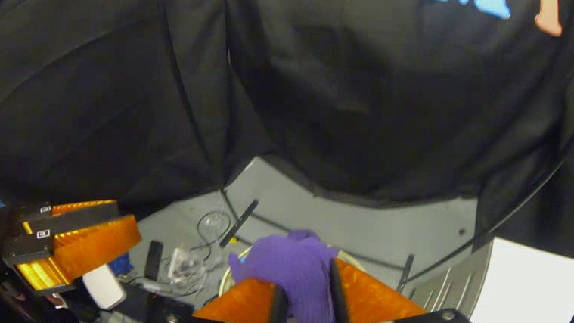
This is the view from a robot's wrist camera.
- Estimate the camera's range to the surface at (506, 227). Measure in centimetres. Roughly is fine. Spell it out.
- seventy-nine centimetres
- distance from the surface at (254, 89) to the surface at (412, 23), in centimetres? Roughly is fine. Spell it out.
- seventy-four centimetres
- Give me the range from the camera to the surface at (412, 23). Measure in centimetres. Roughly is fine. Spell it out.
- sixty-three centimetres
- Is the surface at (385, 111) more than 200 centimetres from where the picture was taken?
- no
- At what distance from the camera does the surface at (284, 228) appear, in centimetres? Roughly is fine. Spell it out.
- one hundred thirty-three centimetres
